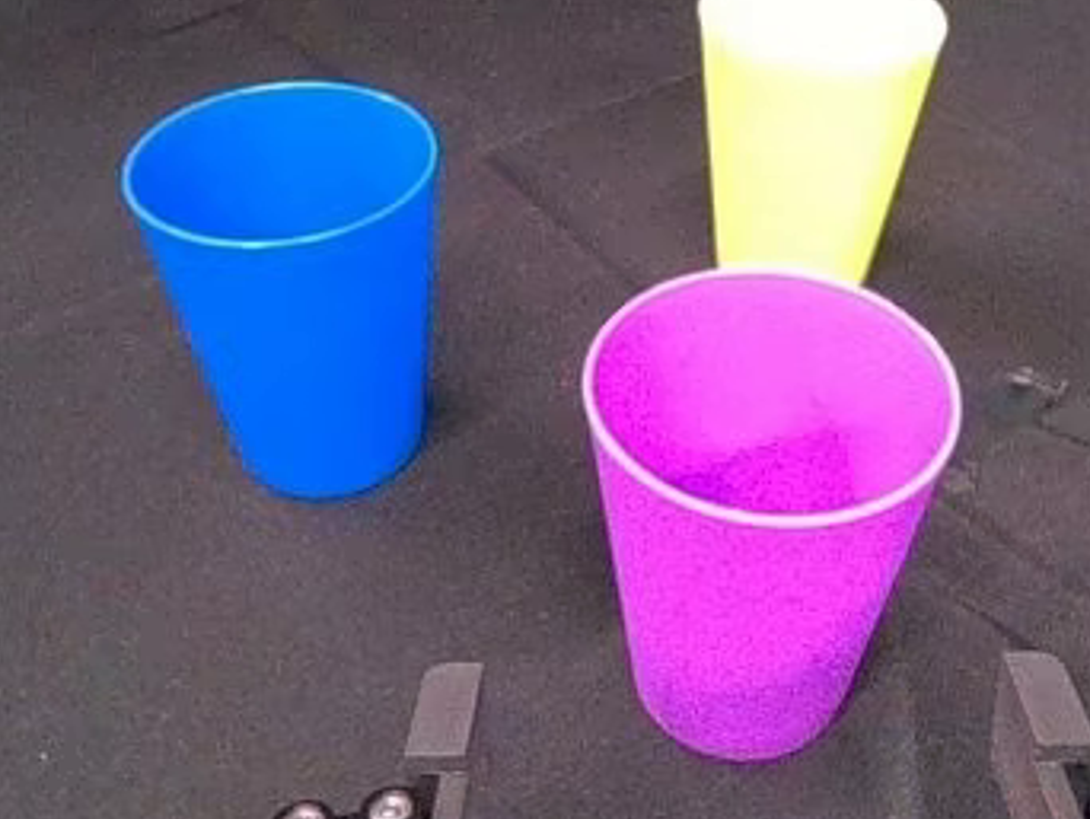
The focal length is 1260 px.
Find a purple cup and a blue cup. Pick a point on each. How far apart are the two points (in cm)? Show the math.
Purple cup: pixel (772, 415), depth ≈ 25.3 cm
Blue cup: pixel (285, 199), depth ≈ 29.9 cm
Difference in the image plane ≈ 12.2 cm
Depth difference = 29.9 − 25.3 = 4.6 cm
Total distance = √(difference in the image plane² + depth difference²) = √(12.2² + 4.6²) = 13.0 cm
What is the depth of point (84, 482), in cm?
29.8
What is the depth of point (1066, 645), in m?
0.271
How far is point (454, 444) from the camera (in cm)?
31.2
